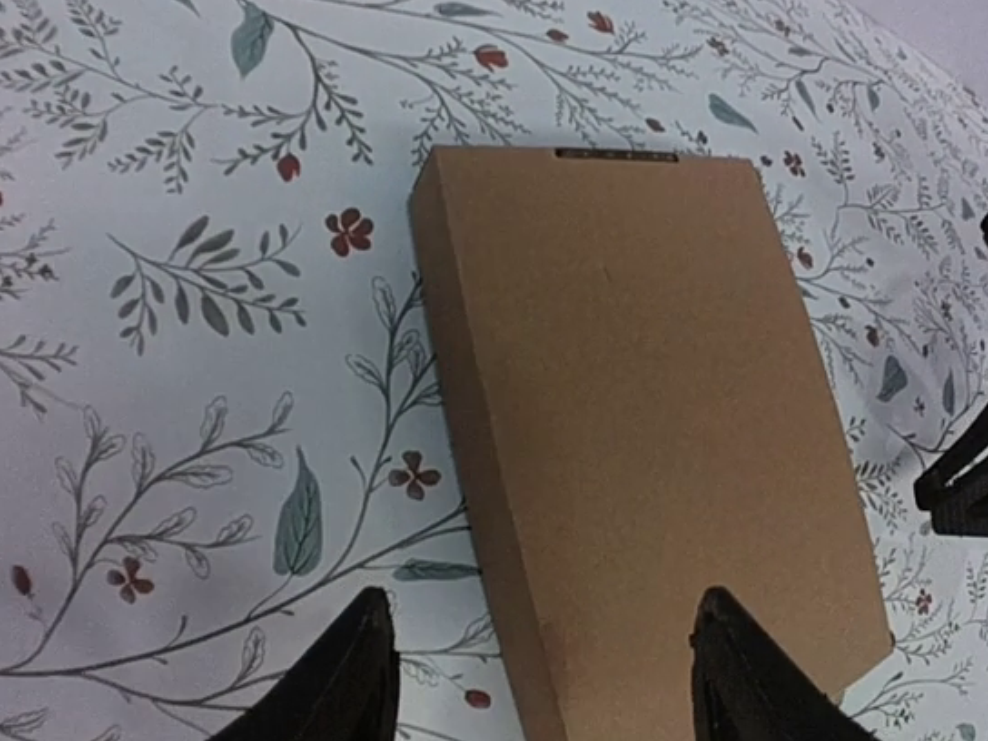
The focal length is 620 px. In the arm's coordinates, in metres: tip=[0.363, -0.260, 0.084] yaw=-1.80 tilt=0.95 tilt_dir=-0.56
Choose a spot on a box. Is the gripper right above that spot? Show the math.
Box: at (651, 449)
Spot straight below the gripper: (426, 603)
Error right in the picture ~ 0.053 m
Error up in the picture ~ 0.044 m
Picture right, in the arm's axes = (cos(yaw), sin(yaw)) = (cos(-1.80), sin(-1.80)) = (-0.227, -0.974)
Picture up, in the arm's axes = (-sin(yaw), cos(yaw)) = (0.974, -0.227)
Move = error right * picture right + error up * picture up = 0.053 * (-0.227, -0.974) + 0.044 * (0.974, -0.227) = (0.031, -0.062) m
New position = tip + move = (0.363, -0.260) + (0.031, -0.062) = (0.394, -0.322) m
Distance to move = sqrt(0.031**2 + (-0.062)**2) = 0.069 m
Lined up (within 0.02 m)? 0.069 >= 0.02, so no
